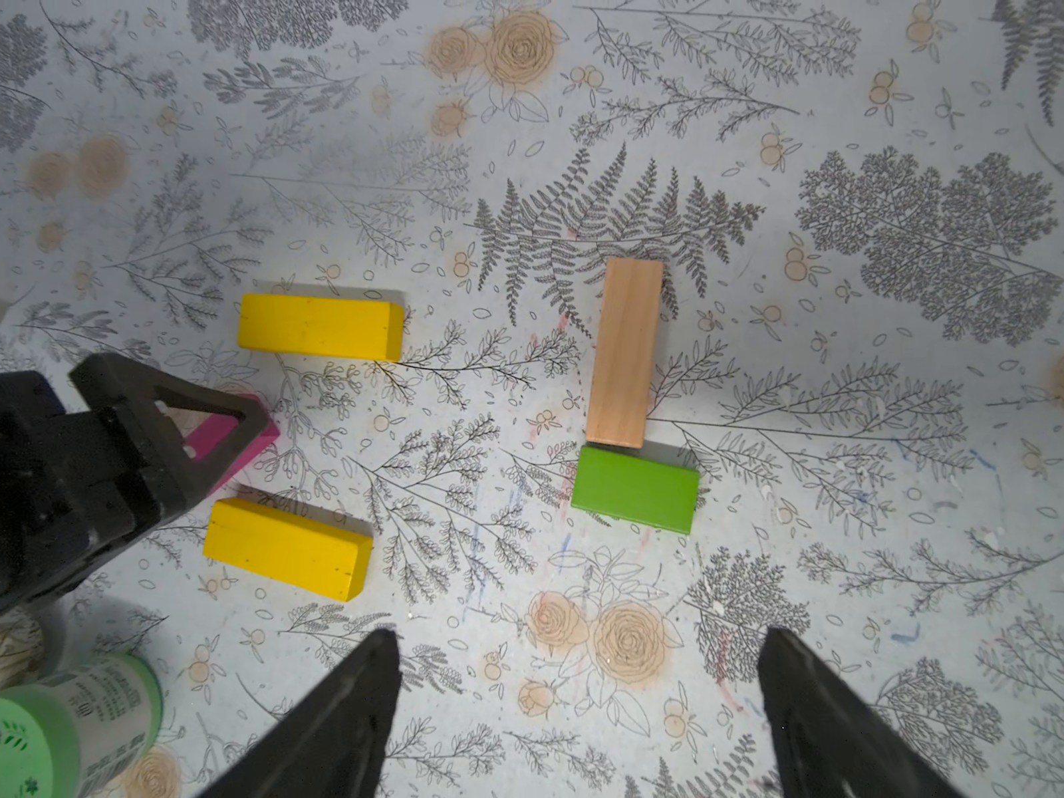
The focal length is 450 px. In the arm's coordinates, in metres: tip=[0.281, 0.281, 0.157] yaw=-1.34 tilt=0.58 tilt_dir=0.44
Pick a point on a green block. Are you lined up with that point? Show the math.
Green block: at (641, 491)
Spot straight below the gripper: (619, 532)
Error right in the image ≈ 0.011 m
Error up in the image ≈ 0.021 m
Image right, in the arm's axes = (cos(yaw), sin(yaw)) = (cos(-1.34), sin(-1.34)) = (0.229, -0.973)
Image up, in the arm's axes = (-sin(yaw), cos(yaw)) = (0.973, 0.229)
Move = error right * image right + error up * image up = 0.011 * (0.229, -0.973) + 0.021 * (0.973, 0.229) = (0.023, -0.006) m
Goal = tip + move = (0.281, 0.281) + (0.023, -0.006) = (0.304, 0.275) m
Distance to move = sqrt(0.023^2 + (-0.006)^2) = 0.024 m
Lined up (within 0.02 m)? 0.024 >= 0.02, so no
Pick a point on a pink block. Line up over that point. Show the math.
Pink block: at (215, 422)
Spot straight below the gripper: (619, 532)
Error right in the image ≈ -0.203 m
Error up in the image ≈ 0.051 m
Image right, in the arm's axes = (cos(yaw), sin(yaw)) = (cos(-1.34), sin(-1.34)) = (0.229, -0.973)
Image up, in the arm's axes = (-sin(yaw), cos(yaw)) = (0.973, 0.229)
Move = error right * image right + error up * image up = -0.203 * (0.229, -0.973) + 0.051 * (0.973, 0.229) = (0.003, 0.209) m
Goal = tip + move = (0.281, 0.281) + (0.003, 0.209) = (0.284, 0.490) m
Distance to move = sqrt(0.003^2 + 0.209^2) = 0.209 m
Already lined up (within 0.02 m)? 0.209 >= 0.02, so no
